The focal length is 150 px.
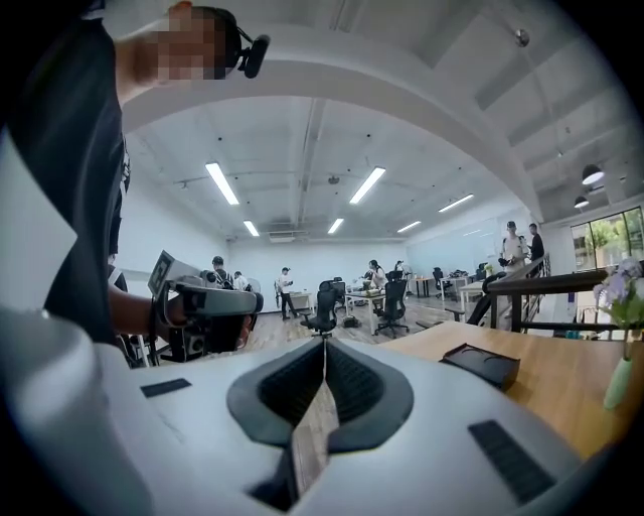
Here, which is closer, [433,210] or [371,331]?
[371,331]

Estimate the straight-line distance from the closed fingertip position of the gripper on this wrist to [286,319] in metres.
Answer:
4.750

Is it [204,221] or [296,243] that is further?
[296,243]

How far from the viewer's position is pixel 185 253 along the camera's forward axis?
2814mm

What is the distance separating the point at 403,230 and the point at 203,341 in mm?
7003

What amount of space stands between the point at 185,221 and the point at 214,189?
41.70 inches

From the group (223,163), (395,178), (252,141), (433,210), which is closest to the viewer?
(252,141)

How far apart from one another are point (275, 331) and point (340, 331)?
1576mm

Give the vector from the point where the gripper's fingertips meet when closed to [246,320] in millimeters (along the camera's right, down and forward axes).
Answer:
(-102, 30, 82)

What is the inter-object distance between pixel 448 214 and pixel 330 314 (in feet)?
17.919

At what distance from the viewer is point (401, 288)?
2563 mm

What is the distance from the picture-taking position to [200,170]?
2.219 meters

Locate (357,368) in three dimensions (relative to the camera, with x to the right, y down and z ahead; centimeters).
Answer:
(1.9, 6.0, 7.4)

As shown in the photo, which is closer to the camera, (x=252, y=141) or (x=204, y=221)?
(x=252, y=141)

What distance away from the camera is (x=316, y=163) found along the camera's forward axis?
2.881 metres

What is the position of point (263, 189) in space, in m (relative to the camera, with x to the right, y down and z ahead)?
(-1.501, -1.744, 3.363)

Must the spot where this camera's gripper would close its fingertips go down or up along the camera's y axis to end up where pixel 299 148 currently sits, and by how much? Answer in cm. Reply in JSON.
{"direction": "up", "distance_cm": 208.9}

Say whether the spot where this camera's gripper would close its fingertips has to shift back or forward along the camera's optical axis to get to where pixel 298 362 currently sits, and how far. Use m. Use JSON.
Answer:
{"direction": "back", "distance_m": 0.027}

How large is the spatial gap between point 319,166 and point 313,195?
3.514 ft

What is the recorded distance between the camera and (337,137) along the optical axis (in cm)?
228.5

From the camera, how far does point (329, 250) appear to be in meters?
5.803

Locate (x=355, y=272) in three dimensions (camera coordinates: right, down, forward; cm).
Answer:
(120.2, 44.0, 574.1)

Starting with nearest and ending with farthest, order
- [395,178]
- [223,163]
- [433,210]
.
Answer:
1. [223,163]
2. [395,178]
3. [433,210]

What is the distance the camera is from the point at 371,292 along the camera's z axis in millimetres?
3044

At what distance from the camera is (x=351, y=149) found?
2611 mm

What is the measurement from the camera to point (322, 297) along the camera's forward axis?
93.63 inches

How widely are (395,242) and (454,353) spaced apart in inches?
259.01
